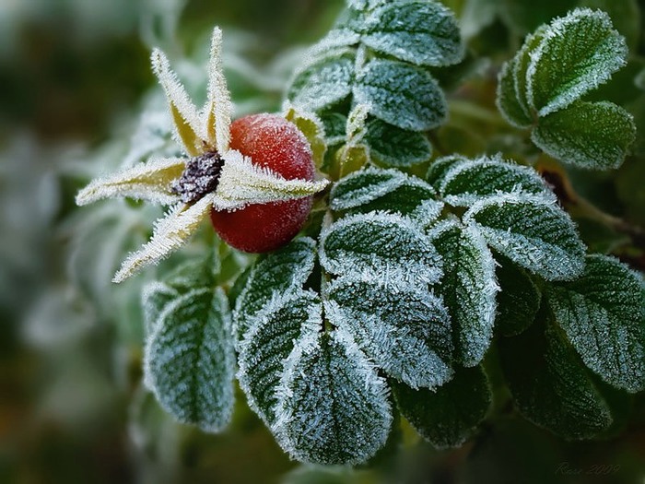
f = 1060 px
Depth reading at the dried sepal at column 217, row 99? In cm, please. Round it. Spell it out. eighteen centimetres
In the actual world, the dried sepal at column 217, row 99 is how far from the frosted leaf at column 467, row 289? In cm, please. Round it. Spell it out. five centimetres
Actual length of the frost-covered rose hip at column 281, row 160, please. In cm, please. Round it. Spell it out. two centimetres
